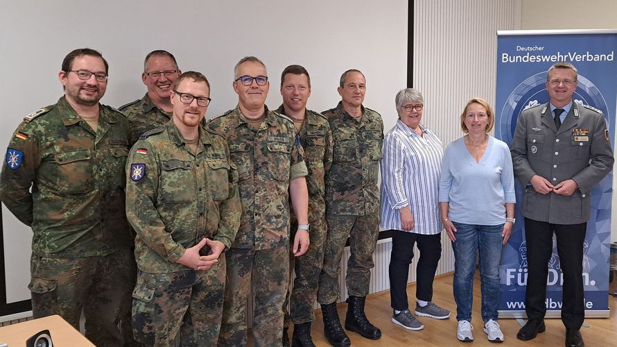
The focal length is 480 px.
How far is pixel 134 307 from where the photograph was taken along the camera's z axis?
2.17 m

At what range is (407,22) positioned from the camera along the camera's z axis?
4.34 meters

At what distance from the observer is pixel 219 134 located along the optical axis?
2.46 meters

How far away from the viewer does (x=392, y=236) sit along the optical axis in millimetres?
3570

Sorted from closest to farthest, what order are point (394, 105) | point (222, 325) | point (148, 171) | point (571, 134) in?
point (148, 171)
point (222, 325)
point (571, 134)
point (394, 105)

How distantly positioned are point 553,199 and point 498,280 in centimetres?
67

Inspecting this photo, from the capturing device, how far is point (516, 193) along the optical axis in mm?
3514

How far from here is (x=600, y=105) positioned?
3.56 meters

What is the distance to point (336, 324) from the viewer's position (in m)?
3.35

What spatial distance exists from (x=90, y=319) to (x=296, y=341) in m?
1.33

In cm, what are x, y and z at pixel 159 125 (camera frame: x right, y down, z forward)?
(-83, -26, 268)

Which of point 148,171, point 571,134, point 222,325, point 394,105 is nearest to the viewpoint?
point 148,171

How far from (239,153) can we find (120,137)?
61cm

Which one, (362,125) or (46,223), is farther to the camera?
(362,125)

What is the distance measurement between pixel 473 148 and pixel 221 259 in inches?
75.2

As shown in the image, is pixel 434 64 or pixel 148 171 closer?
pixel 148 171

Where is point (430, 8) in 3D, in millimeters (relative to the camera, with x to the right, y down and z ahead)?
(1146, -1543, 4508)

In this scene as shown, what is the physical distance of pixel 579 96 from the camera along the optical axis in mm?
3557

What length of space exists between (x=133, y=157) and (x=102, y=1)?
1211 millimetres

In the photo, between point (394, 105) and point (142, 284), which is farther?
point (394, 105)

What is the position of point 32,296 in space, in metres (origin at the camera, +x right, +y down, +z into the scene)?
(-1.28, 0.57, 2.24)

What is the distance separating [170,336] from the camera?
2.24 meters

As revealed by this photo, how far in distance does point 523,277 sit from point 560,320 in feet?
1.40
